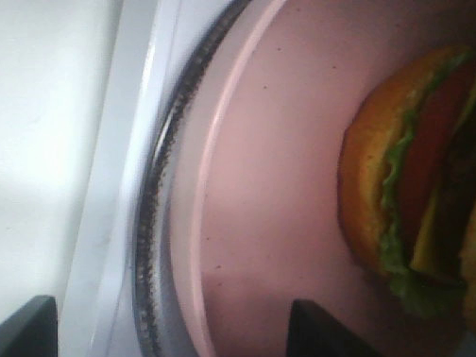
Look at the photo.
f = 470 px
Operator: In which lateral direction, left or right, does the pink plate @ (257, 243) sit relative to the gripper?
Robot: Right
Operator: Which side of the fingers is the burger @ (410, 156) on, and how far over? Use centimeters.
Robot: Right 9.0 centimeters
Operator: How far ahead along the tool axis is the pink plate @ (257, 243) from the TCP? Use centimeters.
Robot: Approx. 6.5 centimeters
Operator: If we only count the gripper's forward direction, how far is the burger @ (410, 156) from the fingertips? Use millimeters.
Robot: Approx. 75 millimeters
